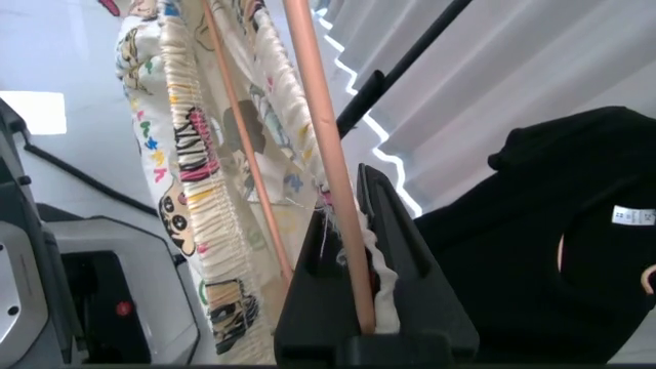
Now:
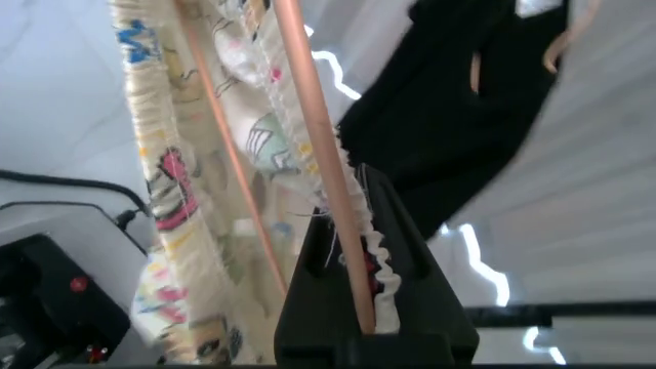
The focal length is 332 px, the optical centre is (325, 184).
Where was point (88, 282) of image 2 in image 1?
[132, 309]
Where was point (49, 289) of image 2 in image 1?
[98, 303]
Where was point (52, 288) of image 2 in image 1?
[101, 303]
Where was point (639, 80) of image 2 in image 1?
out of view
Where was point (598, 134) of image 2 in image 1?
out of view
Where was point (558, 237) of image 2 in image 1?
out of view
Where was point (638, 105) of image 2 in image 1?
out of view
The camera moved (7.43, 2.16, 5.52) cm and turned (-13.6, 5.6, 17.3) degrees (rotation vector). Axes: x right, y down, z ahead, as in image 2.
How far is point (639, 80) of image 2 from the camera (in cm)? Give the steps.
Same point in image 1: out of view, so can't triangulate
Depth by eye ≈ 77.3 cm
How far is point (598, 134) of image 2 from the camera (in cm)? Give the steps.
Same point in image 1: out of view, so can't triangulate
Depth by eye ≈ 88.0 cm
